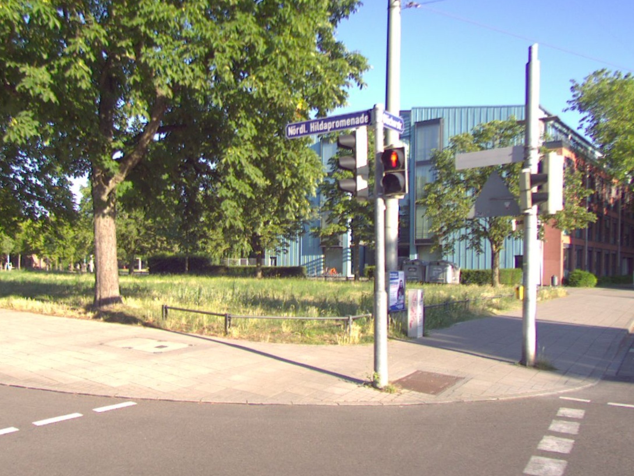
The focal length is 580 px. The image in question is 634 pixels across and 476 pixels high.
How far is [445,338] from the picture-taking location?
1179 cm

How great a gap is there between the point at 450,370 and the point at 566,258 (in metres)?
44.8

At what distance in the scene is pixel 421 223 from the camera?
51.3 metres

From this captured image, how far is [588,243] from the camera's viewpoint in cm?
5442

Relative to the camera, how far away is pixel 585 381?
8.51m

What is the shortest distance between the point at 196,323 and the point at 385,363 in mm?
4111

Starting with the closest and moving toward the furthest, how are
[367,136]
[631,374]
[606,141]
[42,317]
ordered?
[367,136], [631,374], [42,317], [606,141]

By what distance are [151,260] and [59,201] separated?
4225 centimetres

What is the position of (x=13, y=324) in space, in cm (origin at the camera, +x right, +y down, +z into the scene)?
(-650, 180, 1154)

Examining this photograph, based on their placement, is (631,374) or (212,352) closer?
(212,352)

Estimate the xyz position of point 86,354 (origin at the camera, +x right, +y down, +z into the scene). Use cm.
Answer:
(-345, 170, 823)

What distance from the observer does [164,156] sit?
13.4 m

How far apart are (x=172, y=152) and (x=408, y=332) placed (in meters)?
6.69

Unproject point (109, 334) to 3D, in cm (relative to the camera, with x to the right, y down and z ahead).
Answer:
(-380, 172, 1016)

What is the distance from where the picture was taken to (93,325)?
454 inches

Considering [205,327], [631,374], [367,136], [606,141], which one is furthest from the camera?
[606,141]

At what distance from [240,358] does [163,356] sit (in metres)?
1.12

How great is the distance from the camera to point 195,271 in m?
56.3

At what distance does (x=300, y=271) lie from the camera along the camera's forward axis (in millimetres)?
49223

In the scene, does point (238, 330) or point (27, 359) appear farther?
point (238, 330)

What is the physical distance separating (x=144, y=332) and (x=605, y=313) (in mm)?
15775

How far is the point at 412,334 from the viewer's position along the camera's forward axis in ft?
38.9

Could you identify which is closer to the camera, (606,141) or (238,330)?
(238,330)
